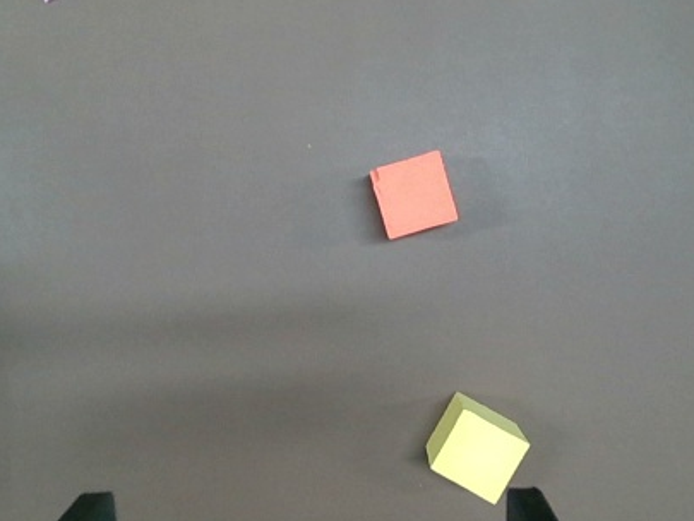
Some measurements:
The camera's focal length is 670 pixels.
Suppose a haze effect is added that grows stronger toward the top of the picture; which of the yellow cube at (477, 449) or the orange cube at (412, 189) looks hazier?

The orange cube.

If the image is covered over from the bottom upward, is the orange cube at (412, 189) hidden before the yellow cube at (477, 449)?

No.

